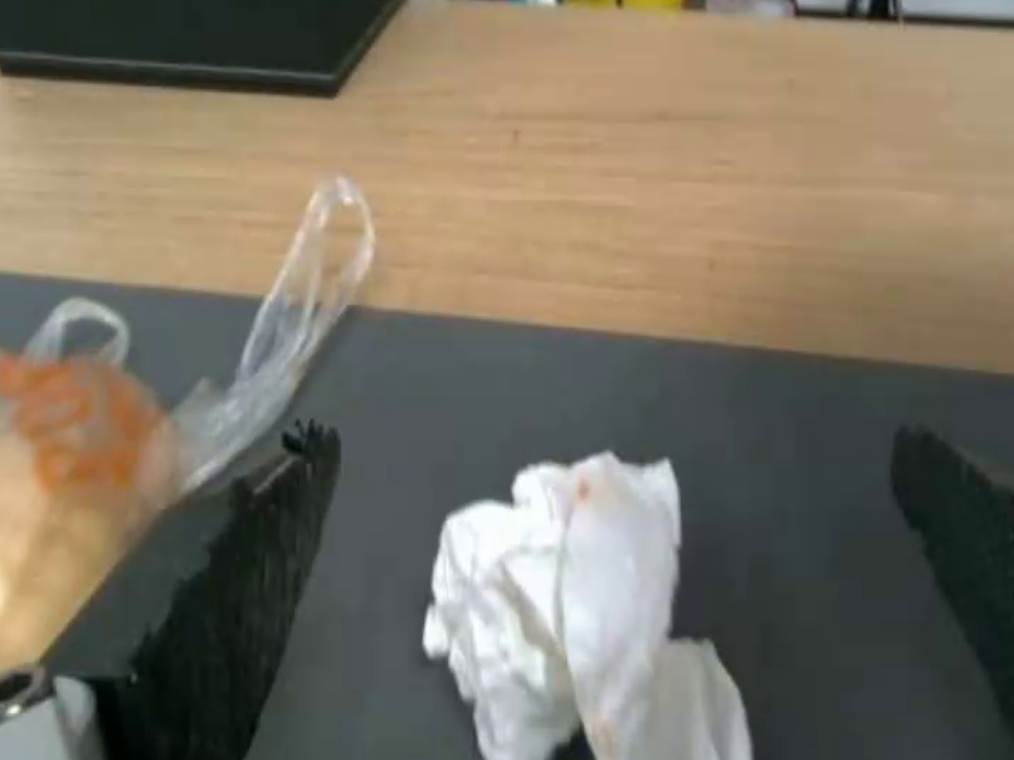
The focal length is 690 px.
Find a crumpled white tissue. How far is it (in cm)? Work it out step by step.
Pixel: (596, 651)
Edges: (473, 728), (718, 655)
Apparent span = sqrt((718 - 473)^2 + (728 - 655)^2) = 256 px
Physical span: about 4.8 cm
Distance from the camera = focal length * physical span / apparent span = 690 * 4.8 / 256 = 12.9 cm
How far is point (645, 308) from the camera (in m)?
0.230
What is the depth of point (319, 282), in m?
0.222
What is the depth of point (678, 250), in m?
0.249
